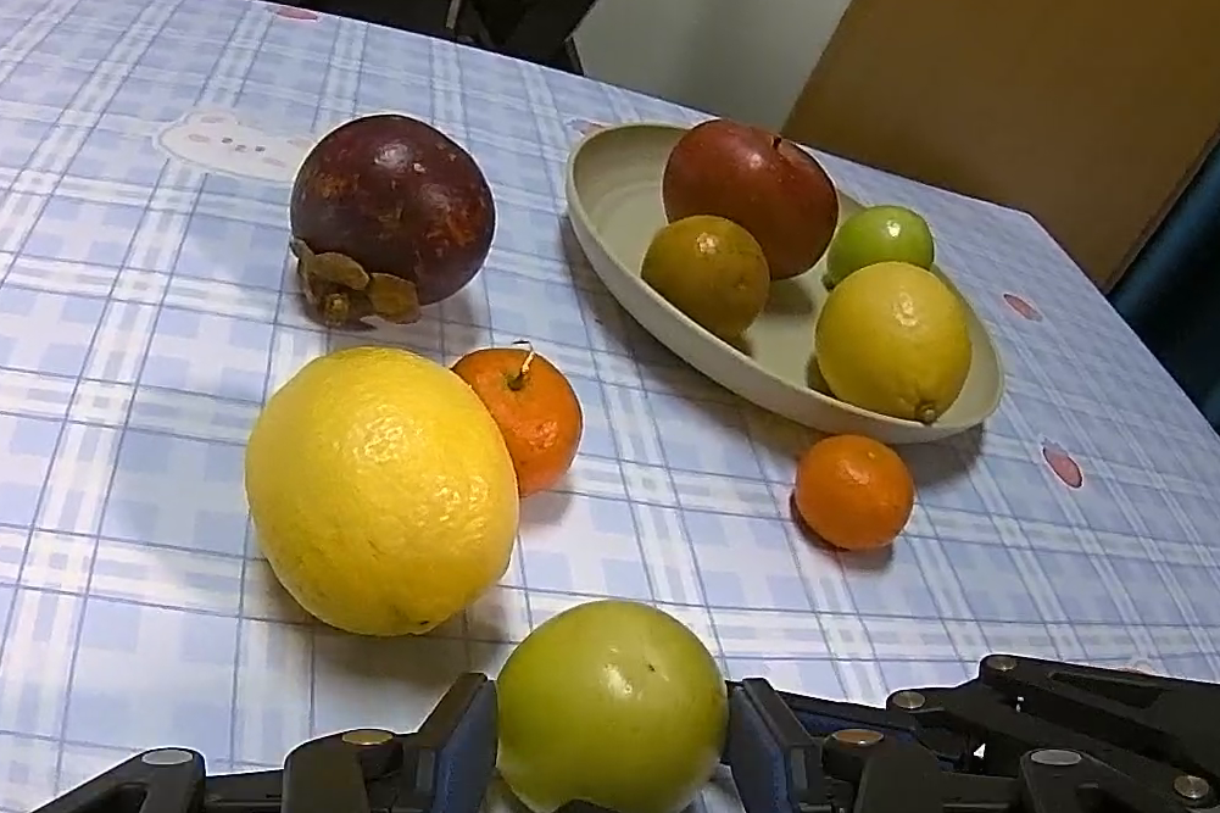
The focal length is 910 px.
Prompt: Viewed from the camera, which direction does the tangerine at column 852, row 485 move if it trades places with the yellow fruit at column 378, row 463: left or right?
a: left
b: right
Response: a

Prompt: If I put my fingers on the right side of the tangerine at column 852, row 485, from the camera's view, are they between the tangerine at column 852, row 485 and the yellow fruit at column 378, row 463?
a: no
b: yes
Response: a

